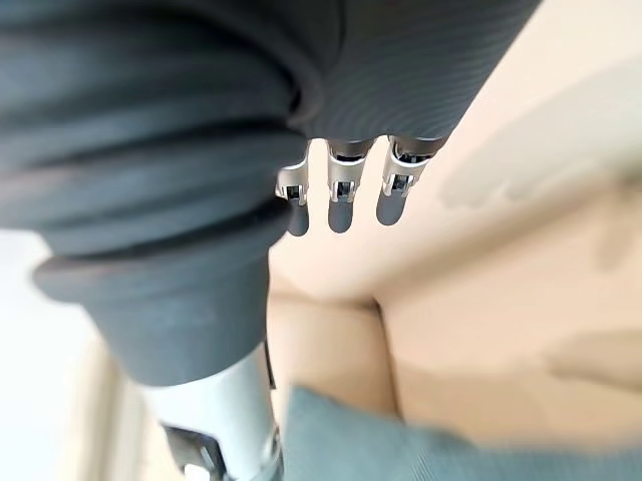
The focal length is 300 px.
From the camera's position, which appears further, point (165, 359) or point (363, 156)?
point (363, 156)

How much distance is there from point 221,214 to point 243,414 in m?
0.048

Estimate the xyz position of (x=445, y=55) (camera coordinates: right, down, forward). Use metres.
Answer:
(0.027, -0.040, 0.061)

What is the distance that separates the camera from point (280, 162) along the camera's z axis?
0.060m

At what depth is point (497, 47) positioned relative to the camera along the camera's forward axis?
0.204 feet

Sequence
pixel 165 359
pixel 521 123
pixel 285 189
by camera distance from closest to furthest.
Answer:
pixel 165 359 < pixel 285 189 < pixel 521 123

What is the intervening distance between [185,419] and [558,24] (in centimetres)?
25.6

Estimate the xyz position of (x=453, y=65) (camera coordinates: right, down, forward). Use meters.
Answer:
(0.029, -0.039, 0.064)

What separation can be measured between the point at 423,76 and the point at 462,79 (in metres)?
0.010

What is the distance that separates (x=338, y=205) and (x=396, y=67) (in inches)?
4.57

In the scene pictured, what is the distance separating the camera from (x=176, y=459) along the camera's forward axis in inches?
3.06

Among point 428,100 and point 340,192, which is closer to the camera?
point 428,100

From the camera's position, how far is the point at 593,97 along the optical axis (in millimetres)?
191

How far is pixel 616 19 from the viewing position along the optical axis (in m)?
0.158

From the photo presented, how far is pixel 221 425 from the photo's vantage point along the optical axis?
71mm

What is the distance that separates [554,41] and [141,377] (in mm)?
258

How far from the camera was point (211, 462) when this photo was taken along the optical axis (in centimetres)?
7.6

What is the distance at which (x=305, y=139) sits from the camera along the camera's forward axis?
2.60 inches

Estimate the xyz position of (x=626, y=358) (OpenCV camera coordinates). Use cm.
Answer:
(19.8, 6.8, 19.0)

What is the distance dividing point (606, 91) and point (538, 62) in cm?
4.8

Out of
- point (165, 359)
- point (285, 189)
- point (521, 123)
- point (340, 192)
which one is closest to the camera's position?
point (165, 359)

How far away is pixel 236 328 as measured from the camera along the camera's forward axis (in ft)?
0.213

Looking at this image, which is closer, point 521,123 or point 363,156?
point 363,156
